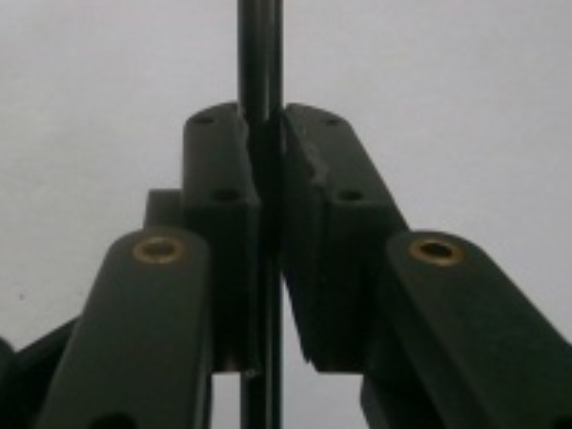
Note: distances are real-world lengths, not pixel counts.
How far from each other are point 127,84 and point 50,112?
1.11 inches

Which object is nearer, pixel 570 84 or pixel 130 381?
pixel 130 381

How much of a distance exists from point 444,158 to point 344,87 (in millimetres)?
45

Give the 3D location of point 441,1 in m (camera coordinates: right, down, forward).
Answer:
(0.066, -0.092, 0.274)

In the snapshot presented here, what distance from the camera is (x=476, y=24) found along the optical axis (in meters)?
0.275

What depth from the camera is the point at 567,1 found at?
302 millimetres

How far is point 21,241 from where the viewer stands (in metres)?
0.171

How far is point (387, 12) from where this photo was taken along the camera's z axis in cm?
26.1

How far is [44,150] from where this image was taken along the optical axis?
18.6 centimetres

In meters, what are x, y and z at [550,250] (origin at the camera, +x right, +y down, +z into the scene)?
(0.093, 0.013, 0.231)

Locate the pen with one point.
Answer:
(261, 304)

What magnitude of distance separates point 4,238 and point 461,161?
0.161 metres

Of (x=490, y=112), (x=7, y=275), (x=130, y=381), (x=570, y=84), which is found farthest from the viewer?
(x=570, y=84)

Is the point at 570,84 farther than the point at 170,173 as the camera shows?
Yes

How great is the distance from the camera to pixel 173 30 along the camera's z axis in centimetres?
22.2

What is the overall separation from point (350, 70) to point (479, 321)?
0.184 metres

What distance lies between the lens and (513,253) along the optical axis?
0.736 ft

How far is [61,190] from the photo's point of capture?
0.595 ft
